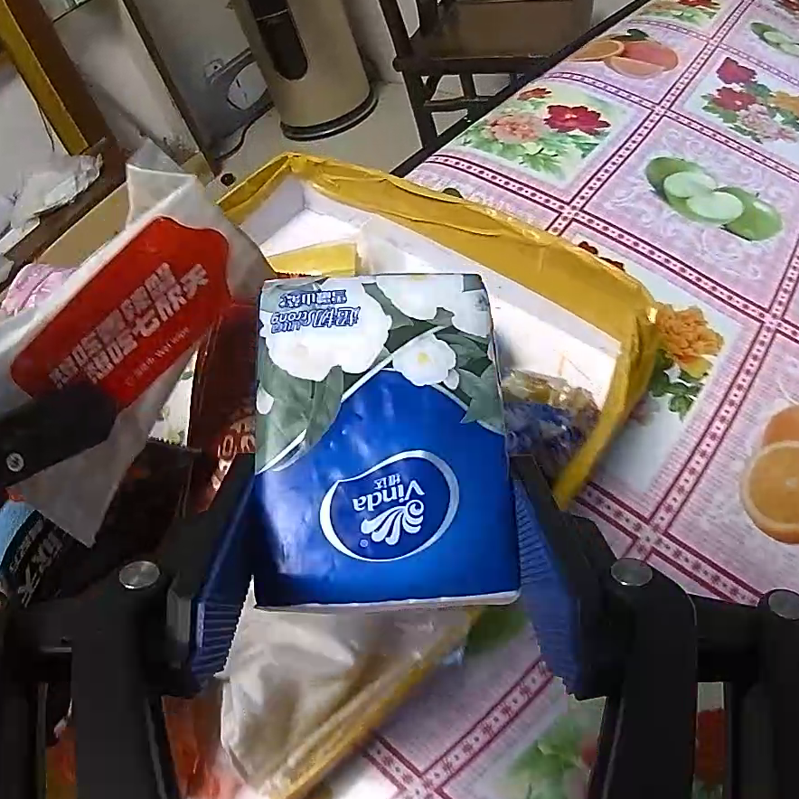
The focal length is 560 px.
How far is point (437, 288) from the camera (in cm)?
12.4
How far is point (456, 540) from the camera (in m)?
0.098
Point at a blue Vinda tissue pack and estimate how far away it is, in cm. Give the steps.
Location: (380, 442)
Opposite edges: (255, 450), (505, 434)
Apparent size = √((505 - 255)² + (450 - 434)²) = 251 px
Physical size ≈ 5.0 cm
Depth = focal length × physical size / apparent size = 560 × 5.0 / 251 = 11.2 cm
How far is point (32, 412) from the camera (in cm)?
12.4
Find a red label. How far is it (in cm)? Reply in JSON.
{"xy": [113, 324], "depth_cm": 14.7}
